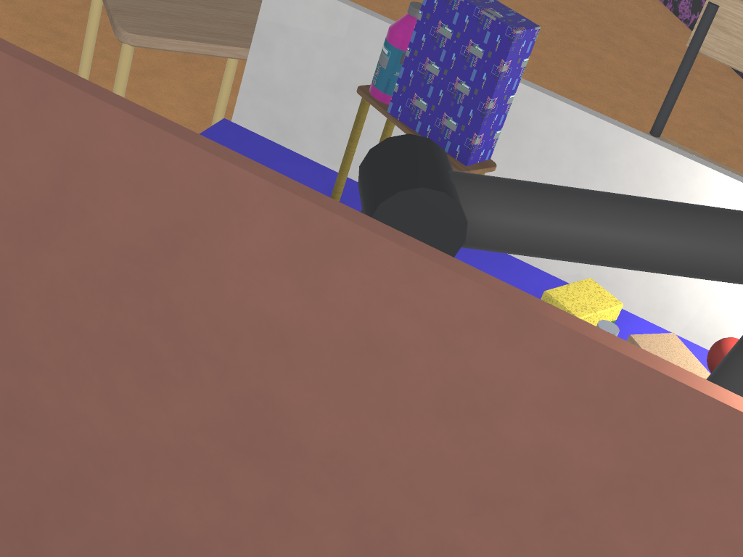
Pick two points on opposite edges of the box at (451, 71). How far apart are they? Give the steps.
Real size ≈ 17.2 cm
Edges: (405, 54), (514, 95)
Size in pixels = √((514 − 405)² + (95 − 54)²) = 116 px
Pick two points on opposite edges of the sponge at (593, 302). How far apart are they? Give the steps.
Real size ≈ 9.9 cm
Edges: (560, 286), (618, 314)
Size in pixels = √((618 − 560)² + (314 − 286)²) = 64 px
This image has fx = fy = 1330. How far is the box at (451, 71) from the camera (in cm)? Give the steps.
Depth = focal length × real size / size in pixels = 1330 × 17.2 / 116 = 197.2 cm
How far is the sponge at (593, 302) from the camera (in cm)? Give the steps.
Depth = focal length × real size / size in pixels = 1330 × 9.9 / 64 = 205.7 cm
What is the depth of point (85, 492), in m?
1.314
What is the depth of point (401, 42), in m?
1.958
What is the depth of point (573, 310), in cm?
197.8
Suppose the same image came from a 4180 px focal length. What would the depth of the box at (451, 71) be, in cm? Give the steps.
Depth = focal length × real size / size in pixels = 4180 × 17.2 / 116 = 619.8 cm
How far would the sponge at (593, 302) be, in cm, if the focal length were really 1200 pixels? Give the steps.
Depth = focal length × real size / size in pixels = 1200 × 9.9 / 64 = 185.6 cm
